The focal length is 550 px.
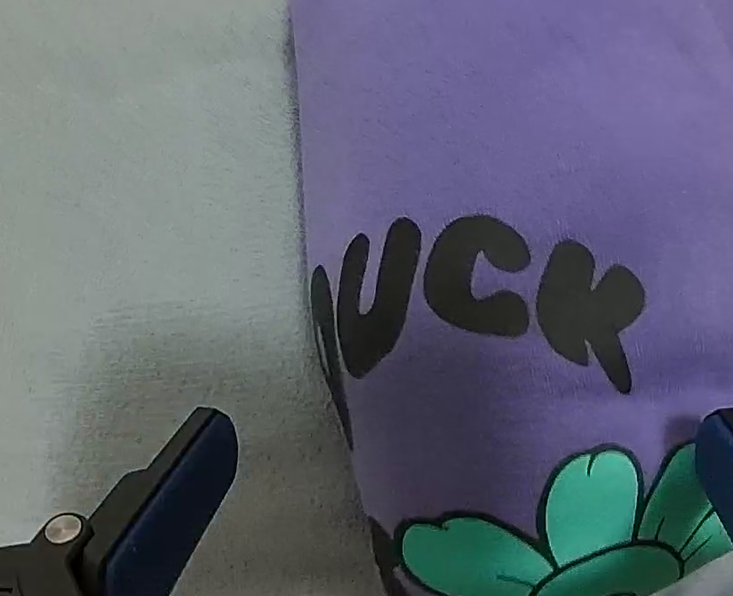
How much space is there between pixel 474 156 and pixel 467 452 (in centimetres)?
6.9

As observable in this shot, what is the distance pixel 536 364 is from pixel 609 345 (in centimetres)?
1.8

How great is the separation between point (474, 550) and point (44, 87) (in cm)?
22.5

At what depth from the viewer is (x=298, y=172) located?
0.205 metres

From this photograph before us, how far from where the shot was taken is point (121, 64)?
200mm

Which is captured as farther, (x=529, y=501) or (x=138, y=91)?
(x=138, y=91)

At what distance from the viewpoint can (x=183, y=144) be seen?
199mm

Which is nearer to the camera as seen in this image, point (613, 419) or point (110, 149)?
point (613, 419)

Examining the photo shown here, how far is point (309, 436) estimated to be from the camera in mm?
179

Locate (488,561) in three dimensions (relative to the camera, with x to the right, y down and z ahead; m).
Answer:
(0.025, 0.061, 0.113)

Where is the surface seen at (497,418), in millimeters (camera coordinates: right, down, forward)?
(28, 27, 118)

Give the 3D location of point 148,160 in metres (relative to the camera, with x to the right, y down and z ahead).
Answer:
(-0.085, -0.050, 0.195)

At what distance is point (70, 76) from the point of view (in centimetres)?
19.2

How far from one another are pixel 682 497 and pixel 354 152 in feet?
0.401

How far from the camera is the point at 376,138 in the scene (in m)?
0.139

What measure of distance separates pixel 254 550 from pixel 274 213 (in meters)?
0.117

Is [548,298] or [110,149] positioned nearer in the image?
[548,298]

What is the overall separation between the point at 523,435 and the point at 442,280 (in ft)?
0.129

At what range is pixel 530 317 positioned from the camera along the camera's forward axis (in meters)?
0.120

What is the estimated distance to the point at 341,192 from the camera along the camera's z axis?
145 millimetres

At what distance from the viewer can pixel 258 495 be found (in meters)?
0.168
